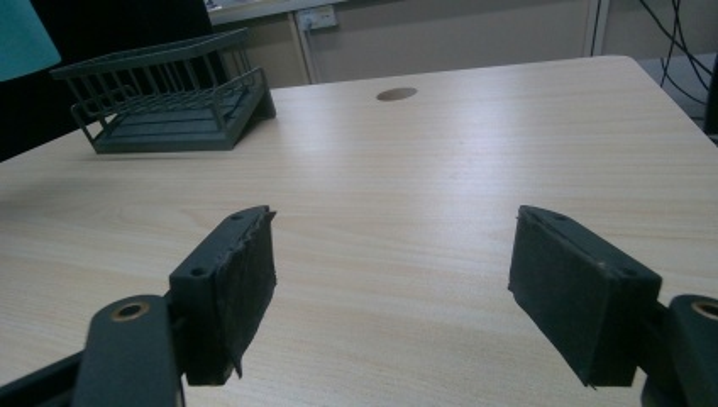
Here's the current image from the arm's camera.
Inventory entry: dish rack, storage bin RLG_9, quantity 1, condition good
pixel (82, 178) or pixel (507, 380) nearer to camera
Pixel (507, 380).
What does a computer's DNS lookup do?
Turns domain names into IP addresses
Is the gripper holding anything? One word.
No
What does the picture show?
A two-fingered dark gripper is open above a pale wood-grain table, with a dark slatted rack toward the back left.
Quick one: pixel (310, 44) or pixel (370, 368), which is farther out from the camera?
Pixel (310, 44).
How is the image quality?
Dim and slightly soft
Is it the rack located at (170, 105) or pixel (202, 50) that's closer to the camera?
Pixel (202, 50).
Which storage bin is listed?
The storage bin listed is RLG_9.
